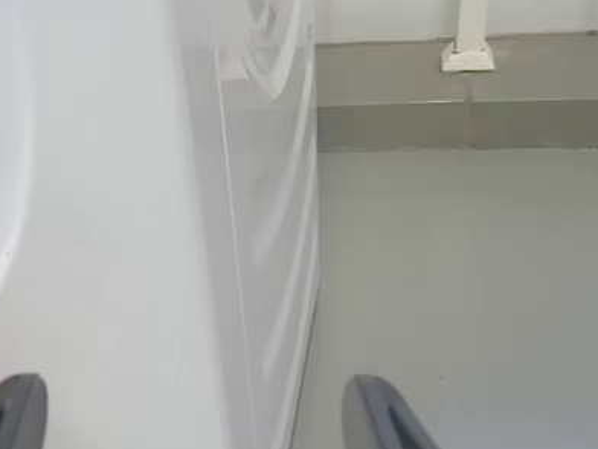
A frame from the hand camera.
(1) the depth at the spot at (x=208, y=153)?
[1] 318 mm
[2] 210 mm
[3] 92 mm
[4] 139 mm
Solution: [1]
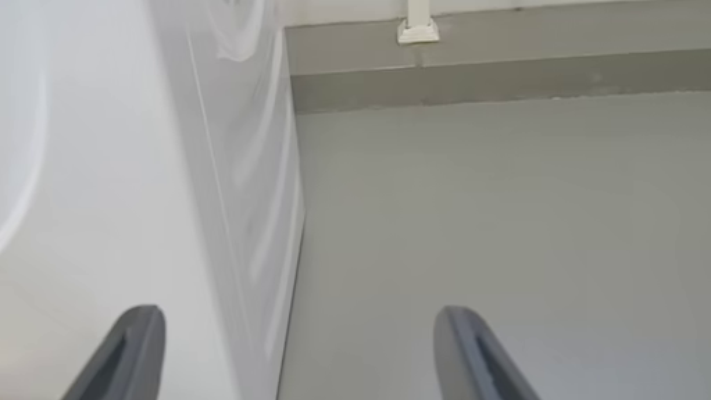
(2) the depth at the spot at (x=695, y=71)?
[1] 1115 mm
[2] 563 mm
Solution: [1]
